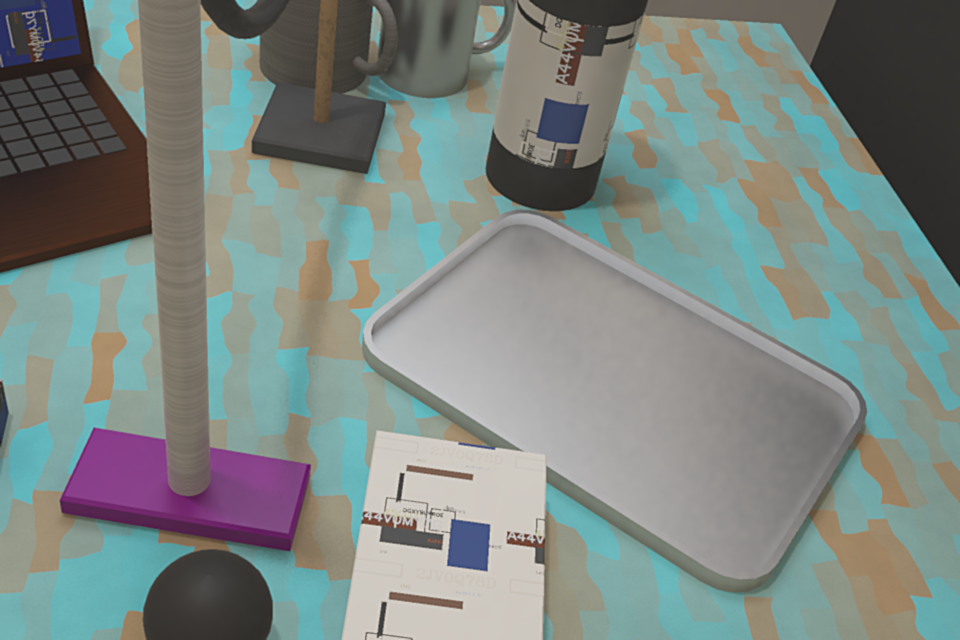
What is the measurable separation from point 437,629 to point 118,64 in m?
0.575

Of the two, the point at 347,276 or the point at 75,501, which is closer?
the point at 75,501

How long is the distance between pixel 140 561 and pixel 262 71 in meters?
0.474

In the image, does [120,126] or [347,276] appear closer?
[347,276]

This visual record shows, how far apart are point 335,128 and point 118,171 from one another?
0.540ft

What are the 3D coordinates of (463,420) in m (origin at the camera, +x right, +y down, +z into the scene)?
(-0.010, 0.060, 0.665)

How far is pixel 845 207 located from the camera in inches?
35.56

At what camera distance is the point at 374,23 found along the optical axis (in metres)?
1.002

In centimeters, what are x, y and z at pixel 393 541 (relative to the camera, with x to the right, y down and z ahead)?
(-4.3, 11.0, 55.7)

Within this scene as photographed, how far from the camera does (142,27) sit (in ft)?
1.329

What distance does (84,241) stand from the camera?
724 mm

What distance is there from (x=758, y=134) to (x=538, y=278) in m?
0.304

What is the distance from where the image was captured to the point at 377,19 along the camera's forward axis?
3.307ft

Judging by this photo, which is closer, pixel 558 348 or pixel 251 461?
pixel 251 461

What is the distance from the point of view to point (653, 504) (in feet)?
2.119

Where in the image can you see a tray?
(623,392)

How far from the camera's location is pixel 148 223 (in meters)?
0.745

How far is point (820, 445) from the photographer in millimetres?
701
